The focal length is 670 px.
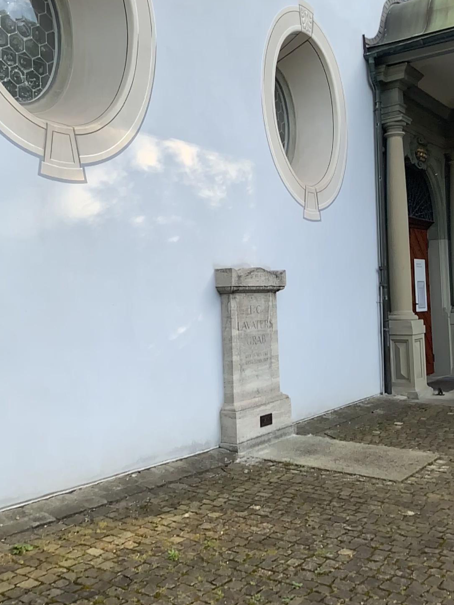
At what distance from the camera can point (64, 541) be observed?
3.70 meters

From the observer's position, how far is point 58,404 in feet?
14.4

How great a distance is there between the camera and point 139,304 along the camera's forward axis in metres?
4.94

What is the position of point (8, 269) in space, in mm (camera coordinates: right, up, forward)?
(-1338, 201, 4078)

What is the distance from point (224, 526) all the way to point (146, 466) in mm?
1155

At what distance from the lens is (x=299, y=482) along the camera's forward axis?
4.80 m

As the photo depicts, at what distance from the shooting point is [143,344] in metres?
4.95

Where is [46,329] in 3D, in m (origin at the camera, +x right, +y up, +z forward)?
(-1.17, -0.17, 4.31)

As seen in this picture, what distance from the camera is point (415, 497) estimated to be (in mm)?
4433

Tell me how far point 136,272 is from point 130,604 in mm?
2504

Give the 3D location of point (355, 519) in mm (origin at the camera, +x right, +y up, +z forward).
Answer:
(766, -1291, 4028)

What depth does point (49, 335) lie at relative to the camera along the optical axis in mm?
4330

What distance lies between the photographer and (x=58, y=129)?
4.44m

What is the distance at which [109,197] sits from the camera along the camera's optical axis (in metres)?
4.79
